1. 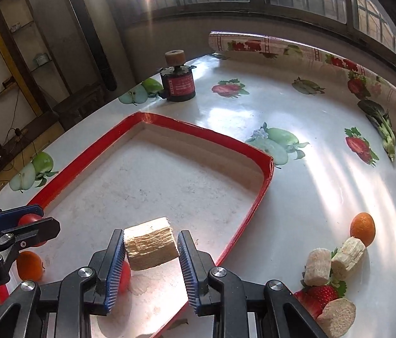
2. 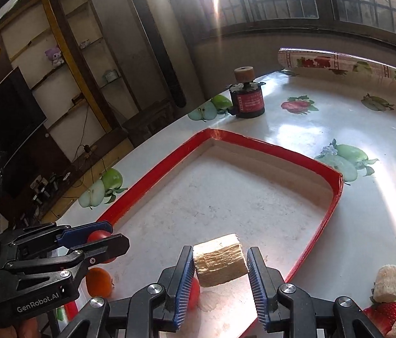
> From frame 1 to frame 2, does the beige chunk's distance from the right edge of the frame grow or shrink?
shrink
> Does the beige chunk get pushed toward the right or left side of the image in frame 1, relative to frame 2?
left
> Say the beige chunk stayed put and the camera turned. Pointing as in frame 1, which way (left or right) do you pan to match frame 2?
left
